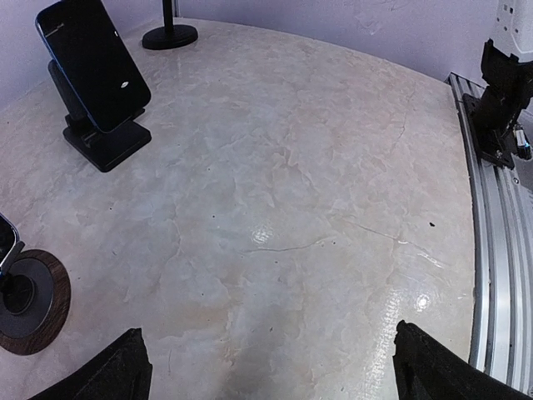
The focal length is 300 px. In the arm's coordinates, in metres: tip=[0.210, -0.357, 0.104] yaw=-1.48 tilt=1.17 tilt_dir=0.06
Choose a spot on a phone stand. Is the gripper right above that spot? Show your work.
Phone stand: at (106, 150)
Spot straight below the gripper: (261, 376)
Gap right in the image ≈ -0.166 m
Gap up in the image ≈ 0.204 m
Image right, in the arm's axes = (cos(yaw), sin(yaw)) = (cos(-1.48), sin(-1.48)) = (0.091, -0.996)
Image up, in the arm's axes = (-sin(yaw), cos(yaw)) = (0.996, 0.091)
Move = gap right × image right + gap up × image up = -0.166 × (0.091, -0.996) + 0.204 × (0.996, 0.091) = (0.188, 0.184) m
New position = tip + move = (0.210, -0.357) + (0.188, 0.184) = (0.398, -0.173) m
Length of the move = √(0.188² + 0.184²) = 0.263 m
Lined up (within 0.02 m)? 0.263 ≥ 0.02, so no
